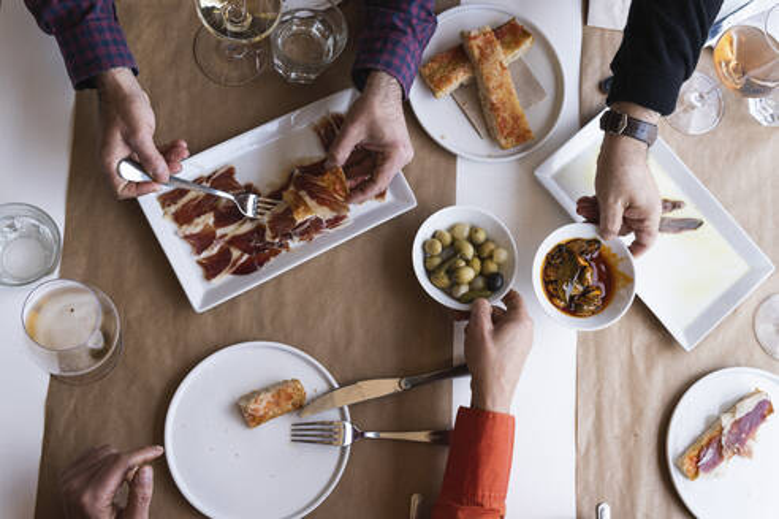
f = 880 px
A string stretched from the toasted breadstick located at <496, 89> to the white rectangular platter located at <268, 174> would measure 30.3cm.
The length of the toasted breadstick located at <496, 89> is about 15.3cm.
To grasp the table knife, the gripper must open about 2.1cm.
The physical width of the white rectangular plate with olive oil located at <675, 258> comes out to 15.4cm.
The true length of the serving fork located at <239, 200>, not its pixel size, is 19.0cm.
